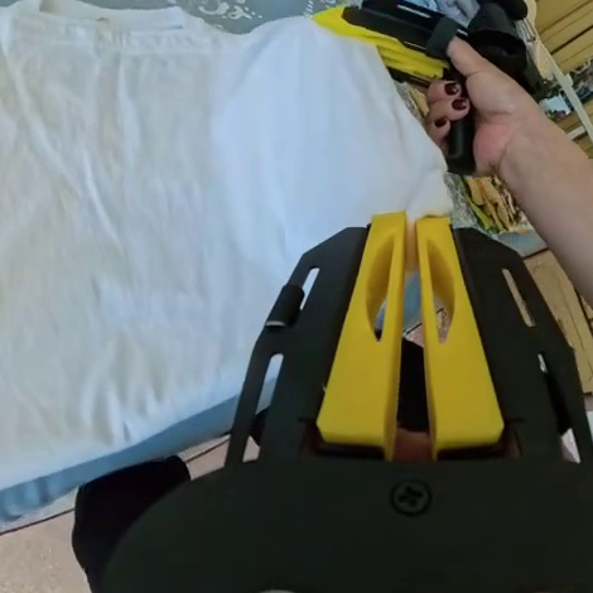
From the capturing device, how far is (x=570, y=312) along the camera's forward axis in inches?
52.63

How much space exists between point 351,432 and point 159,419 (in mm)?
221

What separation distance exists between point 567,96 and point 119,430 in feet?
5.522

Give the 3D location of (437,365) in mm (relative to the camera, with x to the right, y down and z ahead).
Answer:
(29, 16, 72)

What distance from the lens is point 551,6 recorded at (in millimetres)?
888

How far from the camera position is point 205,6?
399 mm

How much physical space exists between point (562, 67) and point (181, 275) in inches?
64.46

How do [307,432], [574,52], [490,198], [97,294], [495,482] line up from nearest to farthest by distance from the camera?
[495,482], [307,432], [97,294], [490,198], [574,52]

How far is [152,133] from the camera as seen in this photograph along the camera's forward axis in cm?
31.4

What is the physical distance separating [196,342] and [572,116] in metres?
1.579

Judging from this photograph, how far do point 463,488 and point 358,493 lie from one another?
17 millimetres

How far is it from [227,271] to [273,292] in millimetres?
43

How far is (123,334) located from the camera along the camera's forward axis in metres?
0.256

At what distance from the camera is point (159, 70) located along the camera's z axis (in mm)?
332

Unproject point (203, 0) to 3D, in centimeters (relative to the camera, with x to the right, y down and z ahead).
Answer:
(-16.9, -40.5, 40.1)

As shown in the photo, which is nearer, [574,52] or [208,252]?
[208,252]

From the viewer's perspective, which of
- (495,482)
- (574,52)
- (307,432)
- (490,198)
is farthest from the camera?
(574,52)

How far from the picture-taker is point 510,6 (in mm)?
574

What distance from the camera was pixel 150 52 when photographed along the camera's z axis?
0.329m

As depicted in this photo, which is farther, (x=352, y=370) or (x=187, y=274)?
(x=187, y=274)

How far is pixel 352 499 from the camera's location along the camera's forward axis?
2.13 inches

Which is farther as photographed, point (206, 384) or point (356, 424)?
point (206, 384)

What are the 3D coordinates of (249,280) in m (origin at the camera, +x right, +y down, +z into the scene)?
(-0.042, -0.013, 0.315)
